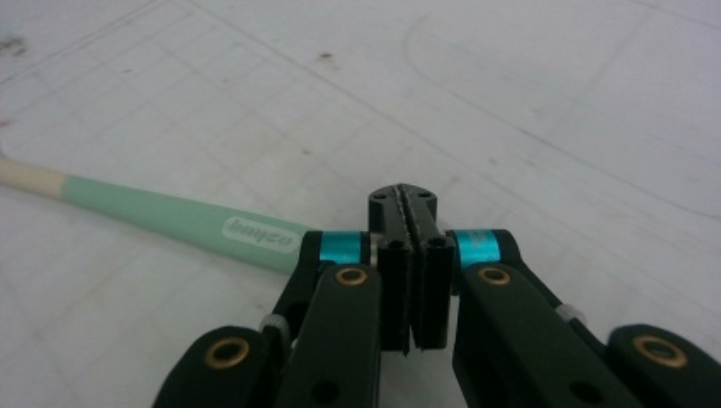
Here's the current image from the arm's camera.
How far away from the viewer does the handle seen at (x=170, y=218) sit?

11.9 cm

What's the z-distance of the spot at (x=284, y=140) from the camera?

13.5 cm

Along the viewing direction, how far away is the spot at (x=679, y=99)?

13.4 cm

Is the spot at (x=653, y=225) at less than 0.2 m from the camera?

Yes

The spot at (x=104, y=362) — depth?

9.8 cm

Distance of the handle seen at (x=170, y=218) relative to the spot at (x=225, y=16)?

11.4 cm

